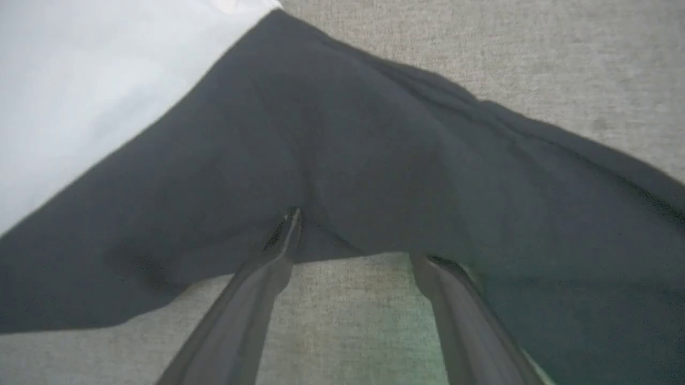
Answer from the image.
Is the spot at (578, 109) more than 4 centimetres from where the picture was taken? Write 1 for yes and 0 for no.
1
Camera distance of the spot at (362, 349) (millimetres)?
91 millimetres
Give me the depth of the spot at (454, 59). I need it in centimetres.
9.8 centimetres
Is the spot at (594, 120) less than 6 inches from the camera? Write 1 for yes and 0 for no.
1
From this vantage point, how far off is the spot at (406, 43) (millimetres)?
100 millimetres
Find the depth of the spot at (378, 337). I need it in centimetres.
9.1 centimetres
